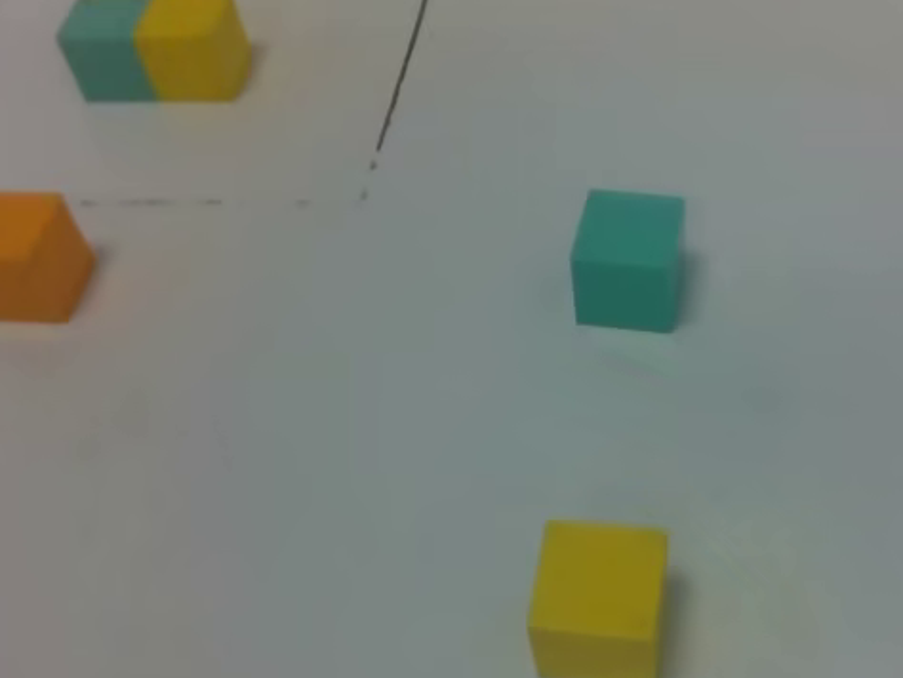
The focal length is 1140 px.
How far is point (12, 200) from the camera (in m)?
0.45
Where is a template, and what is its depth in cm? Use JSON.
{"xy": [153, 40], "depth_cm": 50.7}
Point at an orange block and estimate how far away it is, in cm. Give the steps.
Pixel: (20, 258)
Edges: (20, 193), (20, 320)
Apparent span = 320 − 193 = 127 px
Physical span ≈ 5.0 cm
Distance from the camera = focal length × physical span ÷ apparent span = 1140 × 5.0 ÷ 127 = 44.9 cm
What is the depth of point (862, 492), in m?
0.38
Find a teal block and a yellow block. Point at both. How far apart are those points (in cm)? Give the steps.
Teal block: pixel (625, 261), depth ≈ 40.6 cm
Yellow block: pixel (599, 606), depth ≈ 32.0 cm
Gap in the image plane ≈ 11.1 cm
Depth gap = 40.6 − 32.0 = 8.6 cm
Straight-line distance = √(gap in the image plane² + depth gap²) = √(11.1² + 8.6²) = 14.0 cm
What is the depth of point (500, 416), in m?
0.41
